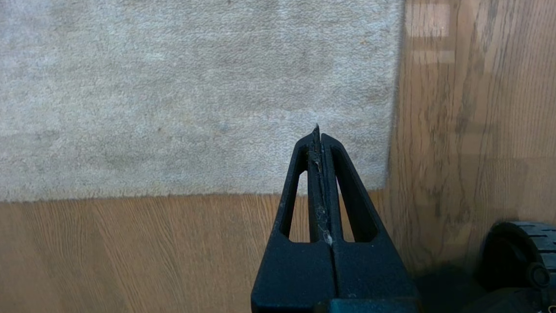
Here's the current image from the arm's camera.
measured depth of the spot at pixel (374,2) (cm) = 39.5
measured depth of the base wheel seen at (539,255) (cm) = 40.1
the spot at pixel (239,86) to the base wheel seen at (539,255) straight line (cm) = 46.6
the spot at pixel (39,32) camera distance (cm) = 44.3
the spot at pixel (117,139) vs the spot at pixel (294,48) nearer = spot at pixel (294,48)
